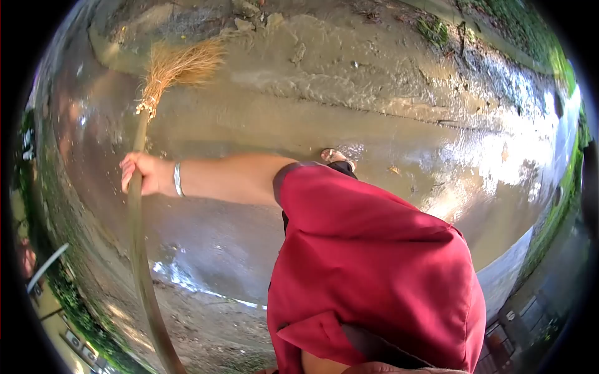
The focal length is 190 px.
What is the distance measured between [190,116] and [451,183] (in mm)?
2301

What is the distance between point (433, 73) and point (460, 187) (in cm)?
112.8

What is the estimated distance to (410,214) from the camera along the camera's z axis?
157 millimetres

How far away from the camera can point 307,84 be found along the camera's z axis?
1.143 m

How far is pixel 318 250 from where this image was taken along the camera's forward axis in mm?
198

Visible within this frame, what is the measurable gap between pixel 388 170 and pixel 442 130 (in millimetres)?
663

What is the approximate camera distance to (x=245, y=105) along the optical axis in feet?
3.695

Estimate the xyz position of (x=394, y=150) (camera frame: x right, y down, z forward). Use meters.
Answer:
(0.654, -0.290, 1.277)

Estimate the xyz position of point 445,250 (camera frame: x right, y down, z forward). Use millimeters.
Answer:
(102, 44, 108)

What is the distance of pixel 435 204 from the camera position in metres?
1.473

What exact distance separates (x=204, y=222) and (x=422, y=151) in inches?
74.65

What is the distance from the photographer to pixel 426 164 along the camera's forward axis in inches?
52.56

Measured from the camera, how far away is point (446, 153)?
1.337 m

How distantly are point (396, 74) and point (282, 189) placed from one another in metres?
1.392

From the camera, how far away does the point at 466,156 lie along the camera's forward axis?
1.362 meters

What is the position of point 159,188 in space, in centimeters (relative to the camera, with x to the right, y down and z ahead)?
(-25.0, -0.2, 26.3)

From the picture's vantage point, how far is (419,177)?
54.35 inches
